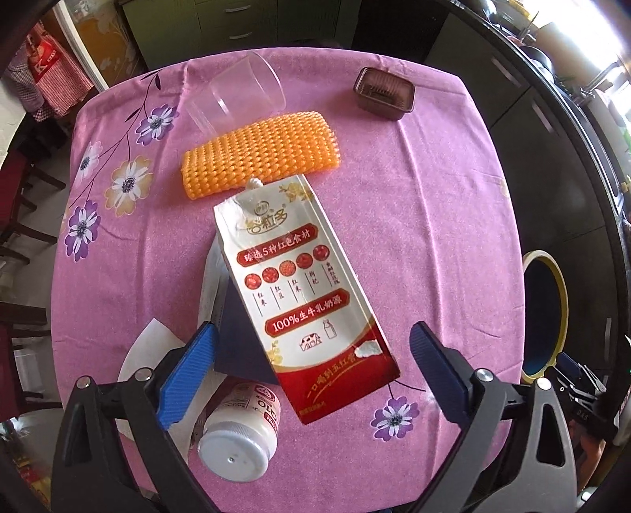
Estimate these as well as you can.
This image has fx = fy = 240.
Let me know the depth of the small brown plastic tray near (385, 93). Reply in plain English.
The camera depth at the small brown plastic tray near (385, 93) is 22.8 cm.
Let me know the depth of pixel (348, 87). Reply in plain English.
The camera depth at pixel (348, 87) is 24.5 cm.
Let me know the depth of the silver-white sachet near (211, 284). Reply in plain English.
The camera depth at the silver-white sachet near (211, 284) is 16.7 cm.
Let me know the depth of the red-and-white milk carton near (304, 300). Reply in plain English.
The camera depth at the red-and-white milk carton near (304, 300) is 10.8 cm.
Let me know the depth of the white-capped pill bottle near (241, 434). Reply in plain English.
The camera depth at the white-capped pill bottle near (241, 434) is 9.6 cm.
